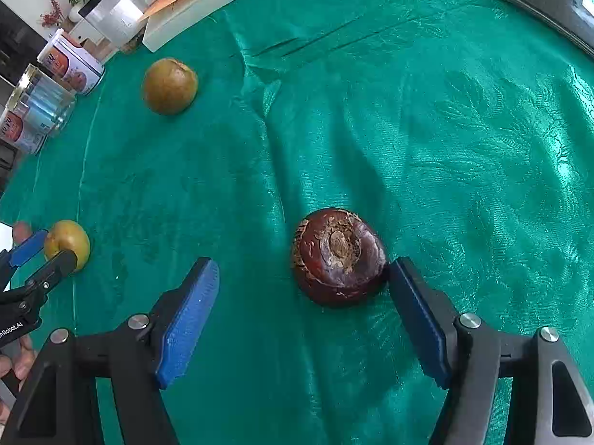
Q1. Check whether the width of the dark brown round fruit at pixel [339, 256] is under 7.6 centimeters. Write 1 for yes and 0 for no.
A1. 1

Q2. how far is the brownish-green fruit at pixel [170, 84] from the dark brown round fruit at pixel [339, 256] in real life
Report lengths in cm. Just the number.
A2. 18.2

